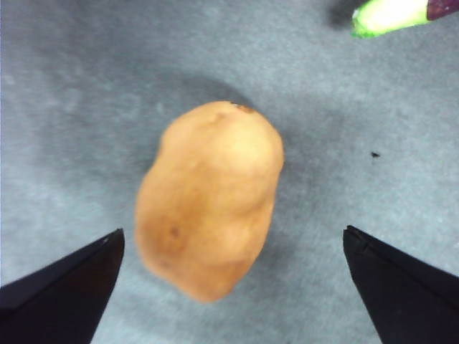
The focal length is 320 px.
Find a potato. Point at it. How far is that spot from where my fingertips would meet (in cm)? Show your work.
Where the fingertips would meet: at (234, 238), depth ≈ 13.3 cm
Potato: at (211, 198), depth ≈ 13.2 cm
Forward = object depth - fingertip depth = 13.2 - 13.3 = -0.1 cm
Right of the fingertips ≈ -1.0 cm
Down from the fingertips ≈ -1.6 cm
Distance = √(forward² + right² + down²) = √((-0.1)² + (-1.0)² + (-1.6)²) = 1.9 cm
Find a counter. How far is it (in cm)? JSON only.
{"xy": [65, 86], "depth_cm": 20.1}
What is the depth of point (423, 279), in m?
0.088
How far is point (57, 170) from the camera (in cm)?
21.8
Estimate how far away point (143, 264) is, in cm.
21.8
